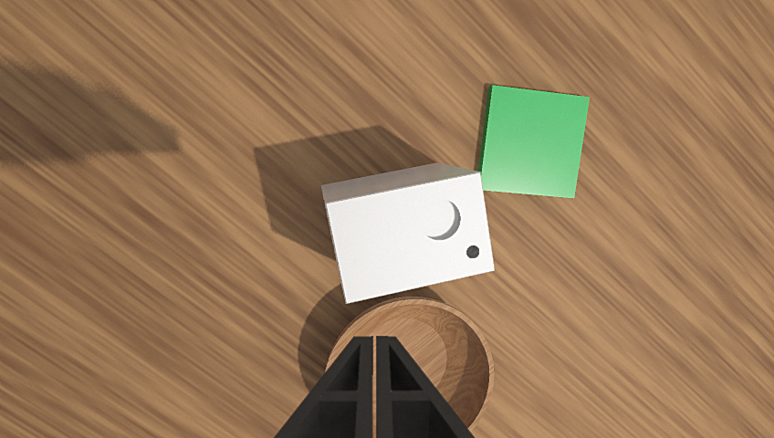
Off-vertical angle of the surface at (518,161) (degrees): 90
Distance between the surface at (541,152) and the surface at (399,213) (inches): 4.6
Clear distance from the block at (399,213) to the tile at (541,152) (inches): 0.8
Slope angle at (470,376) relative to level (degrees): 53
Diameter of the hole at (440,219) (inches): 0.7
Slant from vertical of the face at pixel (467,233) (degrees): 90
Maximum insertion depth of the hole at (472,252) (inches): 0.4
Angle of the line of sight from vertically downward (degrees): 12
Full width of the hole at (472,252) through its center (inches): 0.2
